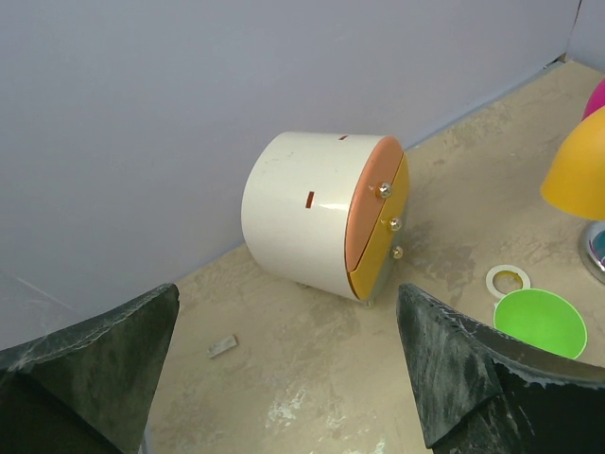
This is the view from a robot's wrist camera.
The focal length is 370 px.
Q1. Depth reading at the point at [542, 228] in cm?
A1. 61.0

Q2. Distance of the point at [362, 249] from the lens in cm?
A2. 47.3

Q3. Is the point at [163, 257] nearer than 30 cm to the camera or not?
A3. No.

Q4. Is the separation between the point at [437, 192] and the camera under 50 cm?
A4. No.

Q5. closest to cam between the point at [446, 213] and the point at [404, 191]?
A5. point at [404, 191]

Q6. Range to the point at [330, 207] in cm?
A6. 45.1

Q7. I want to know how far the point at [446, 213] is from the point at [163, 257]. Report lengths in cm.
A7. 55.2

